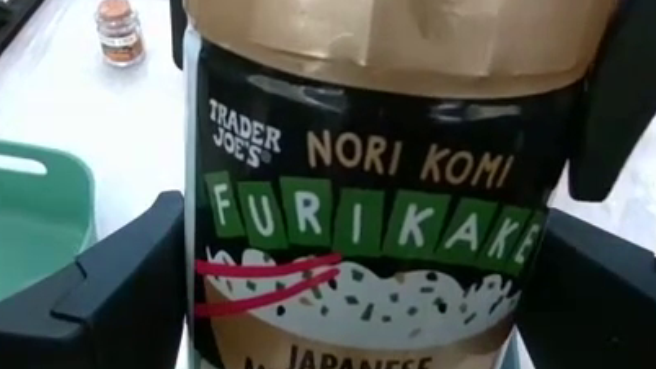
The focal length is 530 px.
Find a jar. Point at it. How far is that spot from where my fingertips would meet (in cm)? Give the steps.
Where the fingertips would meet: at (342, 219), depth ≈ 11.0 cm
Jar: at (119, 33), depth ≈ 50.1 cm
Forward = object depth − fingertip depth = 50.1 − 11.0 = 39.1 cm
Right of the fingertips ≈ -17.5 cm
Down from the fingertips ≈ -10.8 cm
Straight-line distance = √(forward² + right² + down²) = √(39.1² + (-17.5)² + (-10.8)²) = 44.2 cm
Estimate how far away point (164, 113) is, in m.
0.488
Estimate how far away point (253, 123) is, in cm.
6.7
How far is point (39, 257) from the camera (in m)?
0.378
